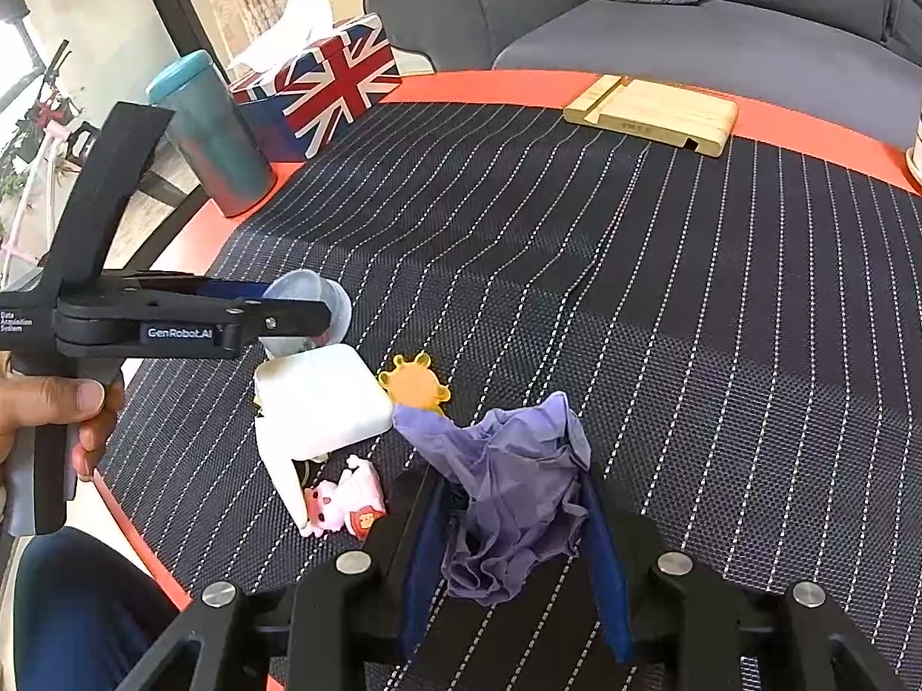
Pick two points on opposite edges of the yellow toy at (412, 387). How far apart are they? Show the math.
True size ~ 2.4 cm
Opposite edges: (391, 400), (435, 374)
Size in the image = sqrt((435 - 391)**2 + (400 - 374)**2) = 51 px
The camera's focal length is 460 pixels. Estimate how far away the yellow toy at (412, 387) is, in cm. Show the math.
Depth = focal length * true size / size in the image = 460 * 2.4 / 51 = 21.6 cm
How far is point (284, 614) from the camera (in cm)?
6.6
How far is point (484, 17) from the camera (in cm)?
51.3
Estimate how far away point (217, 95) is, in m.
0.270
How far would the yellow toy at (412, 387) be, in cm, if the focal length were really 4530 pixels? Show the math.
Depth = focal length * true size / size in the image = 4530 * 2.4 / 51 = 213.2 cm
